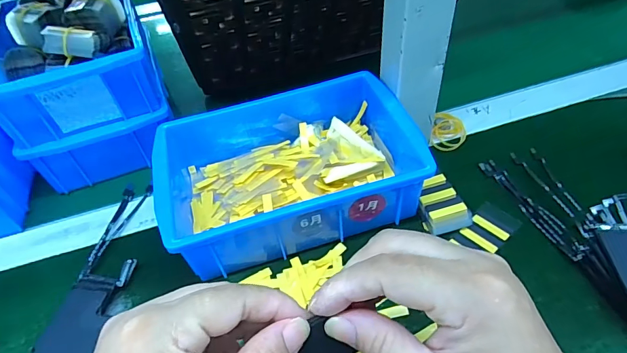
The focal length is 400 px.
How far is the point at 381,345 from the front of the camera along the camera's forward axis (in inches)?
6.56

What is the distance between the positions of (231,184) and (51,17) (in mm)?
228

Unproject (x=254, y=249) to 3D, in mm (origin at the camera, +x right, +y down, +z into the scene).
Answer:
(-48, 60, 331)

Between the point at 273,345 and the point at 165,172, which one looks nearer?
the point at 273,345

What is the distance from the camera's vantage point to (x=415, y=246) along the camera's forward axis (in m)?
0.171

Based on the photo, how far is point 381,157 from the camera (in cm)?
34.3

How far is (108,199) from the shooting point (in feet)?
1.261

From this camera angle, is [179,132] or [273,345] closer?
[273,345]

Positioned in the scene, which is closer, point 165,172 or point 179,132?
point 165,172

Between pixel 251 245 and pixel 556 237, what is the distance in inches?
9.39

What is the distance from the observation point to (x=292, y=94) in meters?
0.371

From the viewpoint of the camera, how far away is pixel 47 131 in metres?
0.340

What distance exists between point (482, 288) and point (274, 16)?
311mm

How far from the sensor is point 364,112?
1.257ft

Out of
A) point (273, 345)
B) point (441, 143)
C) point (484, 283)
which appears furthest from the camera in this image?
point (441, 143)

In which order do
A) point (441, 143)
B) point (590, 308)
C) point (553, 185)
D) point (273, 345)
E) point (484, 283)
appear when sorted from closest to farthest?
point (484, 283) → point (273, 345) → point (590, 308) → point (553, 185) → point (441, 143)

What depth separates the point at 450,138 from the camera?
39.6 centimetres

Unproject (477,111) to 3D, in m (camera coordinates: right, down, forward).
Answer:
(0.173, -0.068, 0.424)

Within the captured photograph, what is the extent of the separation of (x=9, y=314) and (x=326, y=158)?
0.275 m

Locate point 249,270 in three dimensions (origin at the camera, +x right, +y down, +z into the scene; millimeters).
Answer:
(-50, 73, 313)

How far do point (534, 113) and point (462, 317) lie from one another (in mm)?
345

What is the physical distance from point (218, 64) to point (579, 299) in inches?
15.25

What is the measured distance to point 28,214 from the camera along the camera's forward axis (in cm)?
37.5
